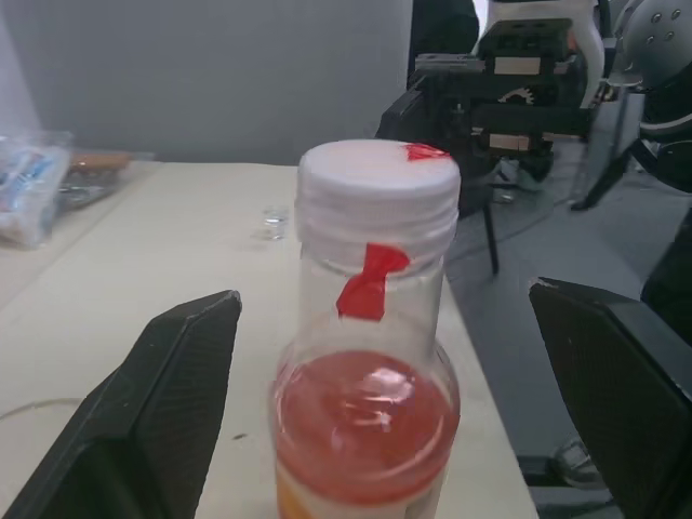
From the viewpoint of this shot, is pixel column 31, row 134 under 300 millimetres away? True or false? false
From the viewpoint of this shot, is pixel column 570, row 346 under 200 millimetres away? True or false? true
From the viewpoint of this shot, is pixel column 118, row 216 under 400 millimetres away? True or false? false
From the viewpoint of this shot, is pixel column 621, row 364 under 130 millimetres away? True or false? true
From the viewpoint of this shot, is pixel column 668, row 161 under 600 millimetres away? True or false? true
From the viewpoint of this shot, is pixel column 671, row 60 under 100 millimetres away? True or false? false
